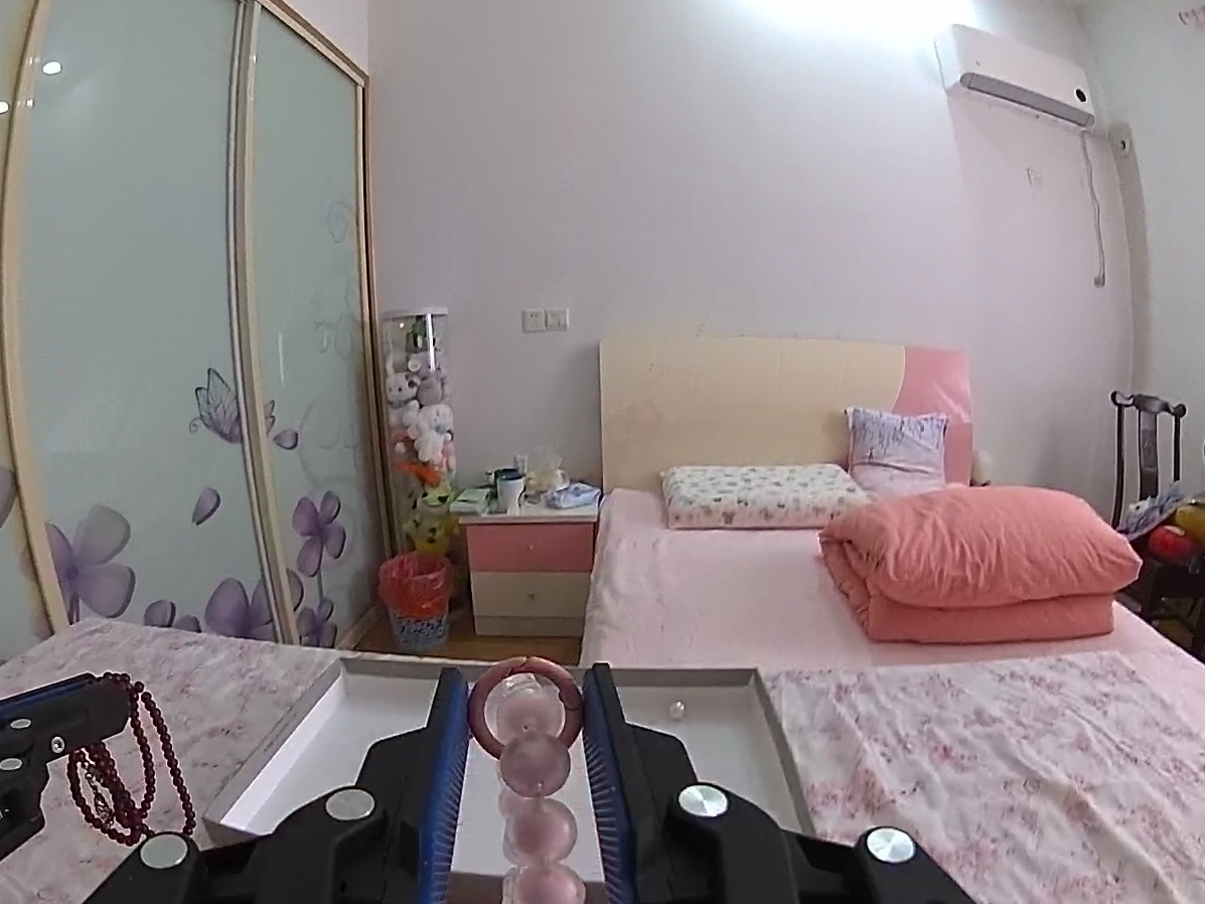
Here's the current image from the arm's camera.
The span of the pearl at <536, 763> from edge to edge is 1.4cm.
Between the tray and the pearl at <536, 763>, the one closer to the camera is the pearl.
